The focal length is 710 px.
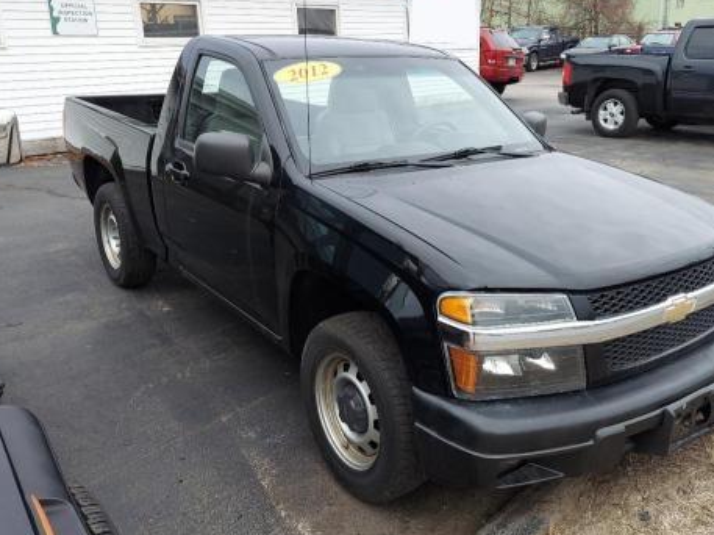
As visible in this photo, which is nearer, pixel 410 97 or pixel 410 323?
pixel 410 323

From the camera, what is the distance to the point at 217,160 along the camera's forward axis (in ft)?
9.96

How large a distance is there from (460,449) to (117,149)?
3.50 m

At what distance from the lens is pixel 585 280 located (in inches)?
93.2

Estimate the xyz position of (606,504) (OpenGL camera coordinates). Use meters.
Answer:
(1.00, -0.95, -2.81)

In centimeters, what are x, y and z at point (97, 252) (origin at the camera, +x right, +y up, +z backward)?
(-230, 13, -648)

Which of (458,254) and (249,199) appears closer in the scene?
(458,254)

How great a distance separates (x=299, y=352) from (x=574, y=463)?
57.9 inches

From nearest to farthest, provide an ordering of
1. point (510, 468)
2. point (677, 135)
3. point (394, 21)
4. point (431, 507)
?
point (510, 468)
point (431, 507)
point (677, 135)
point (394, 21)

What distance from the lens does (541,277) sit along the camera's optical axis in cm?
236

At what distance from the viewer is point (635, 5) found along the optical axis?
125 feet

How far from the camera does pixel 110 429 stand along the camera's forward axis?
3626mm

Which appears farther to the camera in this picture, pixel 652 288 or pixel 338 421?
pixel 338 421

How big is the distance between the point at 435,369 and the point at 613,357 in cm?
63

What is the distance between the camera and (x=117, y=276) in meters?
5.46

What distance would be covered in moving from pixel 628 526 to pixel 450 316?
115cm

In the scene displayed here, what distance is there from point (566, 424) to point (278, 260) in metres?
1.49

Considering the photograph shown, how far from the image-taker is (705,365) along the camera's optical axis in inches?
105

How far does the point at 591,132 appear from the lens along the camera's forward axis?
12634 mm

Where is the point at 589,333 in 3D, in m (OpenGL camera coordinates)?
(0.78, -0.22, -2.34)

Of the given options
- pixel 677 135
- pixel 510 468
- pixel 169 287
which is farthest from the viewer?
pixel 677 135

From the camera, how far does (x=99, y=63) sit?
1159 cm

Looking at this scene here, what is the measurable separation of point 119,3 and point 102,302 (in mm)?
7960
